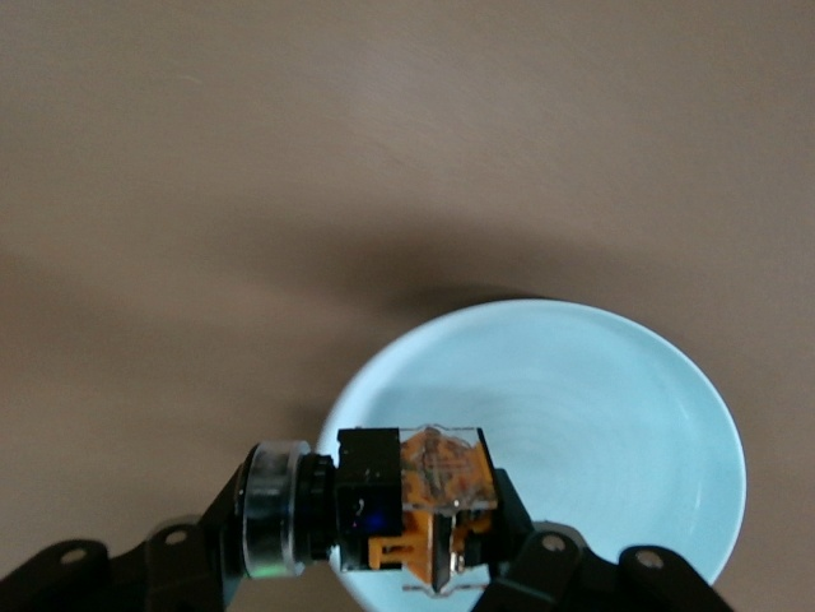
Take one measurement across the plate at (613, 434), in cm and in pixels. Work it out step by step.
Actual span ≈ 16.5 cm
Opposite edges: (380, 353), (745, 485)
Span in the image = √((745 − 380)² + (485 − 353)²) = 388 px
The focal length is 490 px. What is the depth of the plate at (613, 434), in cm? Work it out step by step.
Depth = focal length × actual span / span in the image = 490 × 16.5 / 388 = 20.8 cm
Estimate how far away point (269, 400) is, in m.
0.236
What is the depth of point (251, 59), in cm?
19.9
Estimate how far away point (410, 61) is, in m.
0.195
